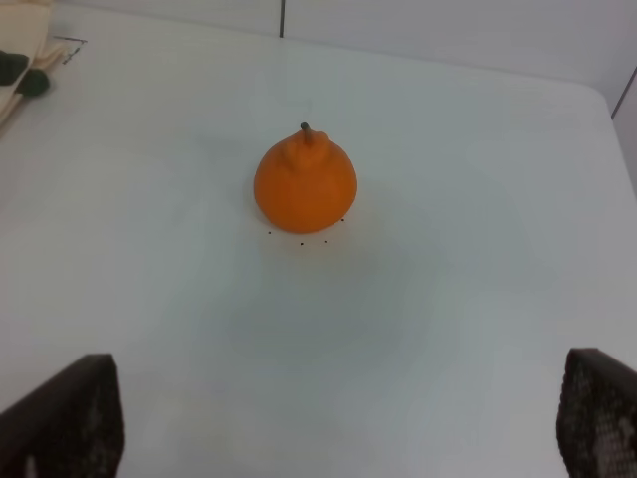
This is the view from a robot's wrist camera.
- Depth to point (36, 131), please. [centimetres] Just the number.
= 54.2
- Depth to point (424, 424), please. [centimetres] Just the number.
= 38.3
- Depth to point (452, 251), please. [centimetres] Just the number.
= 48.7
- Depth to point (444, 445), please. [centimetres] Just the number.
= 37.5
